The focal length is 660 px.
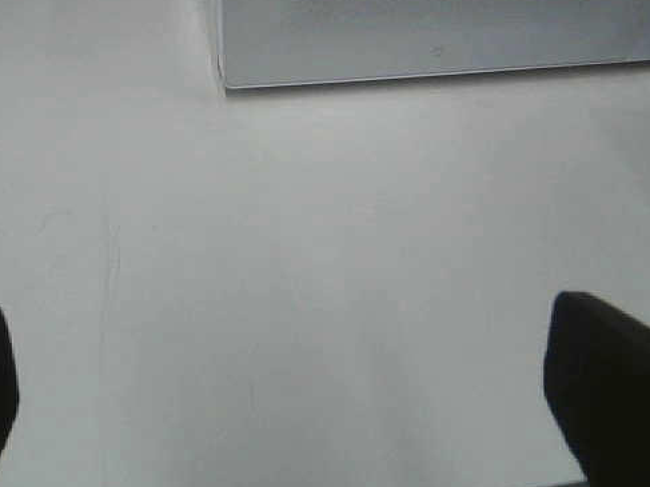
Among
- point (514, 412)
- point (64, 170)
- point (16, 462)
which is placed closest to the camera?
point (16, 462)

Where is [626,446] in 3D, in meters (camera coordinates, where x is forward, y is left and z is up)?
(0.105, -0.045, -0.030)

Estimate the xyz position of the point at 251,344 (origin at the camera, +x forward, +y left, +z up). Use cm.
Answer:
(39.4, 4.4, -6.0)

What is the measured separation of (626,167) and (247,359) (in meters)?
0.321

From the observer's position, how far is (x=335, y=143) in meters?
0.499

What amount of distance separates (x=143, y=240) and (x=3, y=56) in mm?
237

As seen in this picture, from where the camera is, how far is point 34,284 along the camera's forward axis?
405 millimetres

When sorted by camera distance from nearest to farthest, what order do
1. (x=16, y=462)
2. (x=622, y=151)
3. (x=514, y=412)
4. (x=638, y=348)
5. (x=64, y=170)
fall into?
(x=638, y=348) → (x=16, y=462) → (x=514, y=412) → (x=64, y=170) → (x=622, y=151)

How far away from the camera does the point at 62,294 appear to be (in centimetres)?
40.3

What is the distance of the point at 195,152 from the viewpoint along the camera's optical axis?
1.583ft

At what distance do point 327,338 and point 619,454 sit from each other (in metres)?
0.299

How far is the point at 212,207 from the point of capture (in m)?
0.453

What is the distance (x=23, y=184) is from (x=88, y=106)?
0.292 feet

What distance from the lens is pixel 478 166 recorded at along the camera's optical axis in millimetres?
497

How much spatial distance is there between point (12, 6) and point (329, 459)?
0.486m

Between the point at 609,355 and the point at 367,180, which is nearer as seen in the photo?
the point at 609,355

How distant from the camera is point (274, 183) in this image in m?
0.471

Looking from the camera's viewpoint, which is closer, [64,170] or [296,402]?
[296,402]

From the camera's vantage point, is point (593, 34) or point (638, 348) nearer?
point (638, 348)

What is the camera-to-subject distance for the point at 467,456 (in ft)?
1.204

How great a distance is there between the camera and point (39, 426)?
355mm

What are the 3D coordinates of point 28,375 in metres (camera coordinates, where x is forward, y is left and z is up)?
(0.371, 0.166, -0.074)

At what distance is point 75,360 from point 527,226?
0.306 m
